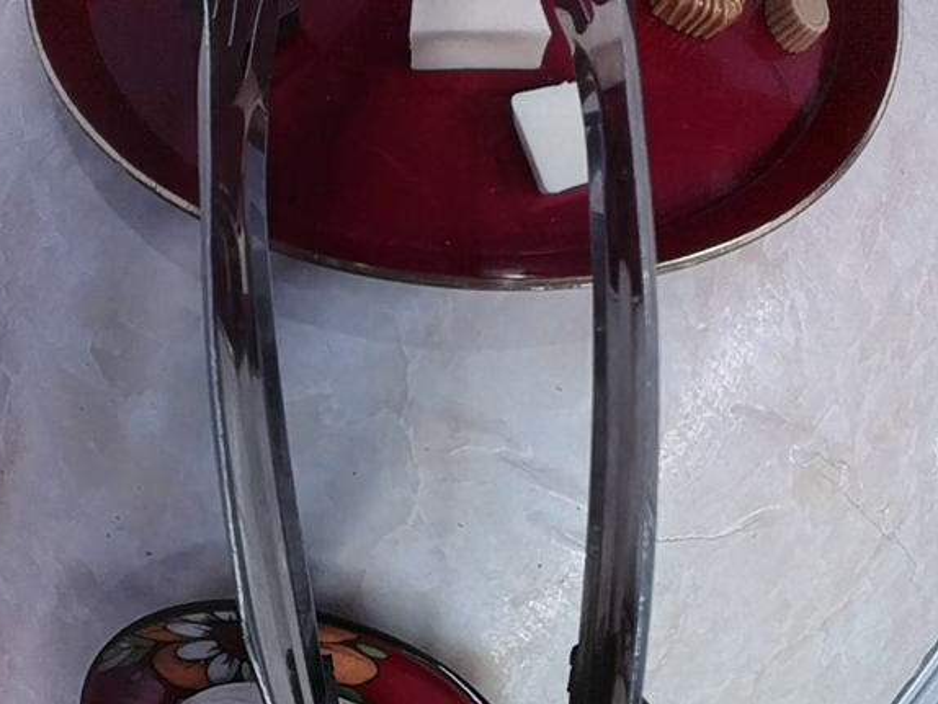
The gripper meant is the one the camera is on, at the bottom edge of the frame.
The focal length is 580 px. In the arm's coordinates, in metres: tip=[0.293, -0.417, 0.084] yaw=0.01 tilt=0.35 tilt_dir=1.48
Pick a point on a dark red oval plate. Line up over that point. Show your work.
Dark red oval plate: pixel (402, 175)
Where the gripper would land: (441, 538)
Offset right in the image ≈ -0.008 m
Offset up in the image ≈ 0.103 m
Image right, in the arm's axes = (cos(yaw), sin(yaw)) = (cos(0.01), sin(0.01)) = (1.000, 0.010)
Image up, in the arm's axes = (-sin(yaw), cos(yaw)) = (-0.010, 1.000)
Move = offset right × image right + offset up × image up = -0.008 × (1.000, 0.010) + 0.103 × (-0.010, 1.000) = (-0.009, 0.103) m
Goal = tip + move = (0.293, -0.417) + (-0.009, 0.103) = (0.284, -0.314) m
Length of the move = √((-0.009)² + 0.103²) = 0.103 m
Already lined up (within 0.02 m)? 0.103 ≥ 0.02, so no
